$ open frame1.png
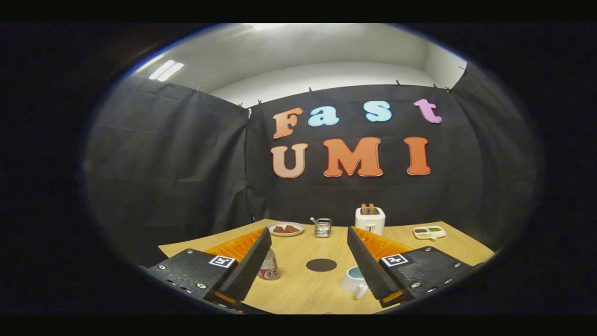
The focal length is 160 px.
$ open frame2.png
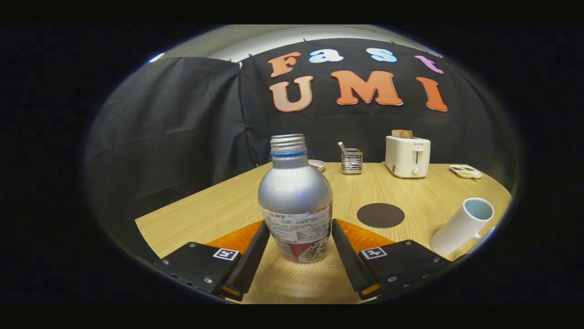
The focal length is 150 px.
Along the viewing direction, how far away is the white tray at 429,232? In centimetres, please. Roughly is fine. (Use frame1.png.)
Estimated at 50 cm.
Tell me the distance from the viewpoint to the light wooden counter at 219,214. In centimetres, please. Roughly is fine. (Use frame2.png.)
33 cm or so.
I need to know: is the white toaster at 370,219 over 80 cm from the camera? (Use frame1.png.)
No
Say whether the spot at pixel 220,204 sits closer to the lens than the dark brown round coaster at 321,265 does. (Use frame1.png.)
No
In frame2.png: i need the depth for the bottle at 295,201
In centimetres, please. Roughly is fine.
It's roughly 11 cm from the lens.
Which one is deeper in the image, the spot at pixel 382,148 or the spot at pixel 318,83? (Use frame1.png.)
Farther: the spot at pixel 318,83
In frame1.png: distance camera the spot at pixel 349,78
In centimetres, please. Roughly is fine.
That's 126 cm.
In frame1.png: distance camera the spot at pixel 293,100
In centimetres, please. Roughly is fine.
Roughly 130 cm from the viewpoint.
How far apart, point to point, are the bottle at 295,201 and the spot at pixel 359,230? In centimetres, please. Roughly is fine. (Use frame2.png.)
Looks like 7 cm.
